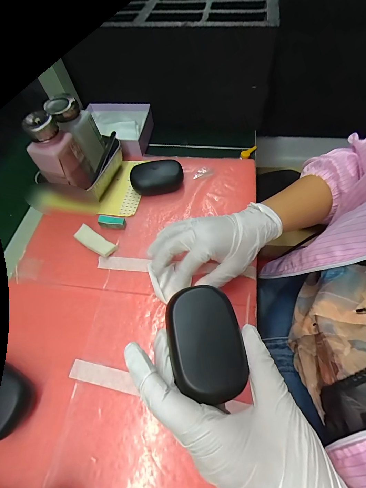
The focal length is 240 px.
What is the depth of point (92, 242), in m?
0.35
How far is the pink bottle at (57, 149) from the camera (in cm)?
33.3
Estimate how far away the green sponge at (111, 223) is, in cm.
36.2
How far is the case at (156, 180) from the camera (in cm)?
39.0
